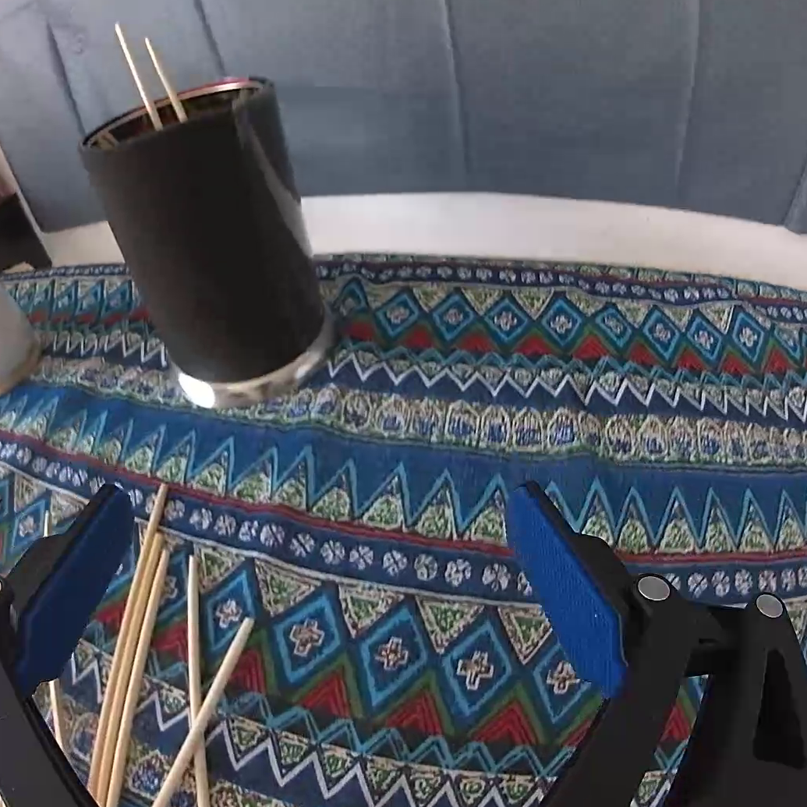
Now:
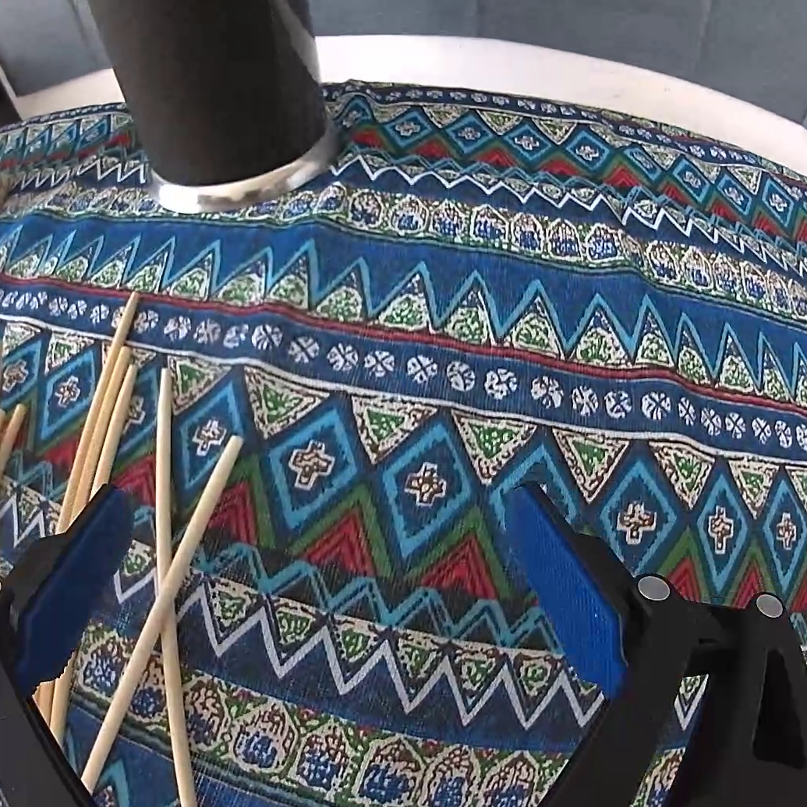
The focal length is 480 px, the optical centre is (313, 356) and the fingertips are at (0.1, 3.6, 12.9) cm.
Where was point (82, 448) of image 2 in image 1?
[128, 613]
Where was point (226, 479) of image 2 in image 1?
[243, 646]
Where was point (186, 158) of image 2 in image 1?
[202, 354]
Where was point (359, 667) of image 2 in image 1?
[338, 780]
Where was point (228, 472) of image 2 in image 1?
[244, 641]
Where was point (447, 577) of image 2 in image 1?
[406, 719]
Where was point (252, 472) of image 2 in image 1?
[261, 641]
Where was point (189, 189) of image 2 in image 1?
[205, 384]
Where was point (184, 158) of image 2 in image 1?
[200, 354]
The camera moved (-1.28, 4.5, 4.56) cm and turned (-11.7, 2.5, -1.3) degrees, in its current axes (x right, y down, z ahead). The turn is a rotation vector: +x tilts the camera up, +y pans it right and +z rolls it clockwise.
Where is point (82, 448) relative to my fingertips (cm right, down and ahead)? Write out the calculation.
In image 1: (128, 613)
Lens distortion: too large to triangulate
Estimated depth ≈ 16.1 cm
Right of the camera ≈ -8.6 cm
Down from the camera ≈ 3.4 cm
Offset = (right, down, depth) - fingertips = (-8.6, 3.4, 16.1) - (0.1, 3.6, 12.9) = (-8.7, -0.2, 3.2) cm
If I closed now, would that point be between the fingertips? no
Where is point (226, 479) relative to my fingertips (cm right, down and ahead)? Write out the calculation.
In image 1: (243, 646)
Lens distortion: too large to triangulate
Estimated depth ≈ 14.4 cm
Right of the camera ≈ -2.7 cm
Down from the camera ≈ 3.9 cm
Offset = (right, down, depth) - fingertips = (-2.7, 3.9, 14.4) - (0.1, 3.6, 12.9) = (-2.8, 0.3, 1.5) cm
If I closed now, would that point be between the fingertips? maybe
